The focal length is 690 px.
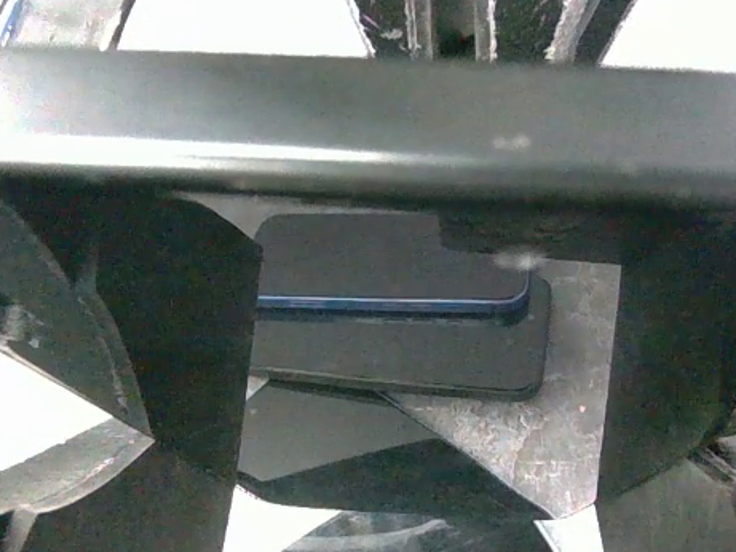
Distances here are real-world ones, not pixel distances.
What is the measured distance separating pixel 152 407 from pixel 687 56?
282 mm

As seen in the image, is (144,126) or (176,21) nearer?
(144,126)

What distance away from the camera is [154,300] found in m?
0.078

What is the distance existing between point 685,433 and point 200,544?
80 mm

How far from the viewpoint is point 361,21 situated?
0.096 meters

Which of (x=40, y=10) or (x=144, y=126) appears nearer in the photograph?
(x=144, y=126)

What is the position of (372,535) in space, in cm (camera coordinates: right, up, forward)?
(0.2, -10.3, 27.2)

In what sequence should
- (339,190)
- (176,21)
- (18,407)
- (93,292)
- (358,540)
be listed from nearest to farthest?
(339,190)
(93,292)
(358,540)
(18,407)
(176,21)

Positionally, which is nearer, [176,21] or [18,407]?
[18,407]

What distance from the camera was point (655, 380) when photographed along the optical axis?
0.288ft

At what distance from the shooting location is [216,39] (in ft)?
1.147

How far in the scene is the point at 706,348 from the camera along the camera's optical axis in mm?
70

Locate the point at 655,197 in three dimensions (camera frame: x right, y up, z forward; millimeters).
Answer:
(18, 5, 42)

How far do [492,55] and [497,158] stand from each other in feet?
0.179

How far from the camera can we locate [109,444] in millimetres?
97

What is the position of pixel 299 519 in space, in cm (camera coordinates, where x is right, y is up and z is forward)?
(-2.7, -10.0, 28.4)

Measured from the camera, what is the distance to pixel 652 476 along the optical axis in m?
0.100

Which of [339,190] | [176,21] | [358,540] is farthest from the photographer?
[176,21]

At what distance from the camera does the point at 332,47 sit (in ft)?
1.088

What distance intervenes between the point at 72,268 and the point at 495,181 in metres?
0.039

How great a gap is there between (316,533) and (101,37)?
269 mm

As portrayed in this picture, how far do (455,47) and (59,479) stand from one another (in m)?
0.077

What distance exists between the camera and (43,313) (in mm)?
71
